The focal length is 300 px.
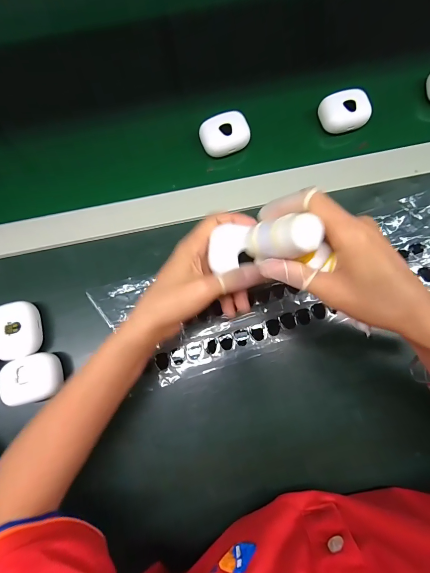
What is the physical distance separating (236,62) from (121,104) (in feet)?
1.13

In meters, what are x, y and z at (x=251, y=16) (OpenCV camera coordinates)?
(0.090, -0.661, 0.724)

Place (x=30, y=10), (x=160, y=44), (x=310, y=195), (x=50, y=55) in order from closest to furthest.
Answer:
(x=310, y=195) < (x=30, y=10) < (x=50, y=55) < (x=160, y=44)

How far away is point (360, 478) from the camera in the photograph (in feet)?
0.94

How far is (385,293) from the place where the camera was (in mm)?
184

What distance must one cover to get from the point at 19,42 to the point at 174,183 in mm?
508

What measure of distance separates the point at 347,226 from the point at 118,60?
901 millimetres

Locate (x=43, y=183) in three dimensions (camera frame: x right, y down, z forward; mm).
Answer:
(-465, -279, 800)

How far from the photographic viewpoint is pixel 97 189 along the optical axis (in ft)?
2.99

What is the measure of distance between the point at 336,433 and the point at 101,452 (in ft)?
0.77

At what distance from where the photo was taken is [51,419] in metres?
0.22

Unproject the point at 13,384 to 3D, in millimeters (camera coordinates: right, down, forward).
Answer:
(-200, 97, 293)

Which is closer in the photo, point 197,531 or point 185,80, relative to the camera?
point 197,531

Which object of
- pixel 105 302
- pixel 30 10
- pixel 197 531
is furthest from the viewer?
pixel 30 10

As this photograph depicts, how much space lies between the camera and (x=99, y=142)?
873mm

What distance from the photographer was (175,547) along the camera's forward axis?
0.862 feet

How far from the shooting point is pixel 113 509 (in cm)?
27.0

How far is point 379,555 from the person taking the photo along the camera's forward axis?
19.6cm

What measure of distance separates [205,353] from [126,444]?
11.8 cm

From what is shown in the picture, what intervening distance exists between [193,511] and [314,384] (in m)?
0.17

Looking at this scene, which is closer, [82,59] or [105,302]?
[105,302]

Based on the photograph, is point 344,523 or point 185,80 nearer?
point 344,523

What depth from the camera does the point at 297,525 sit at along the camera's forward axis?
0.23m
